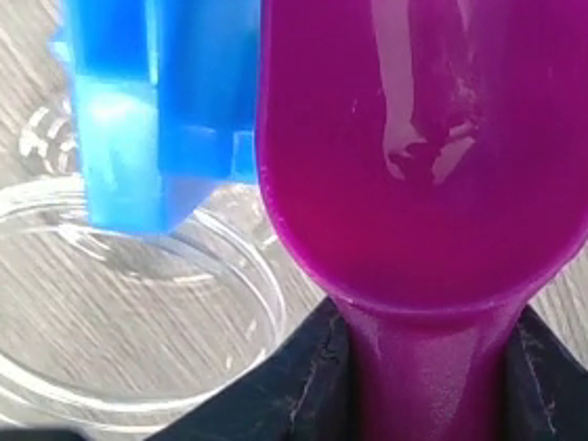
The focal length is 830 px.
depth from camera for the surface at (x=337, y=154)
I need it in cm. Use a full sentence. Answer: The distance between the lens and the surface at (x=337, y=154) is 12.1 cm.
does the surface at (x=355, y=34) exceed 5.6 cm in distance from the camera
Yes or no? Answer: Yes.
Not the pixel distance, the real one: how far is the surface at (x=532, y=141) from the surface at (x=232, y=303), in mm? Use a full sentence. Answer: From the surface at (x=532, y=141) to the surface at (x=232, y=303) it is 186 mm.
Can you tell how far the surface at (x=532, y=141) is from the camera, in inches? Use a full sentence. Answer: From the lens, the surface at (x=532, y=141) is about 4.6 in away.
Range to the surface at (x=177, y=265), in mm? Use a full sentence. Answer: Along the camera's viewing axis, the surface at (x=177, y=265) is 279 mm out.
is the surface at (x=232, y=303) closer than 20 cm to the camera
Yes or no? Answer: No.
